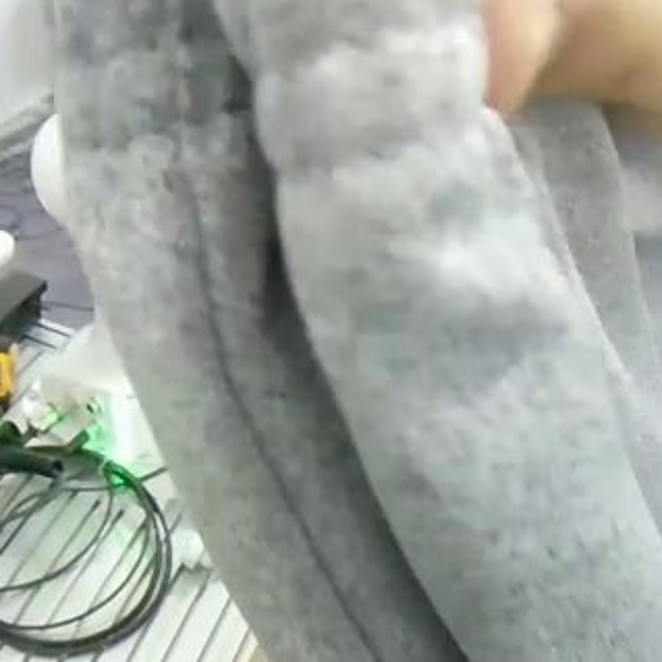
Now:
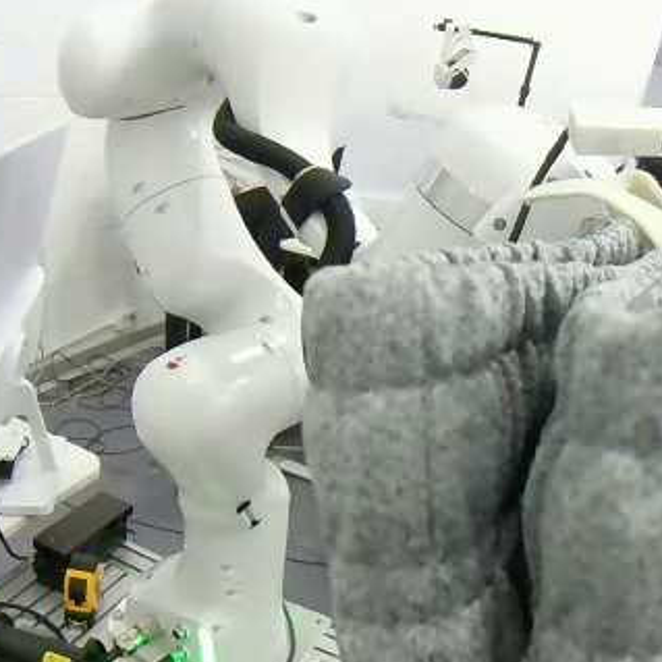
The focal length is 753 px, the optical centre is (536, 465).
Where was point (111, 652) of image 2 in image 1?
[25, 434]
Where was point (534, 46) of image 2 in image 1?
out of view
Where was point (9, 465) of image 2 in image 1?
out of view
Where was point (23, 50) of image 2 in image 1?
out of view
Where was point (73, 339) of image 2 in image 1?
out of view
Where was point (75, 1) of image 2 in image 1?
out of view
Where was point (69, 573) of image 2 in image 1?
out of view
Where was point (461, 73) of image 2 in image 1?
out of view
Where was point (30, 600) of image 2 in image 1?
out of view
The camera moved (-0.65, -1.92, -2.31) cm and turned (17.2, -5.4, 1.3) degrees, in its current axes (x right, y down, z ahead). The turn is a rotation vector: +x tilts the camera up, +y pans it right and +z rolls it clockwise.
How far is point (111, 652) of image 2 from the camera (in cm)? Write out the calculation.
Match in image 1: (25, 434)
Lens distortion: too large to triangulate
Estimated depth ≈ 68.2 cm
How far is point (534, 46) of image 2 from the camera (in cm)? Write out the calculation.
Match in image 1: out of view, so can't triangulate
Estimated depth ≈ 220.2 cm
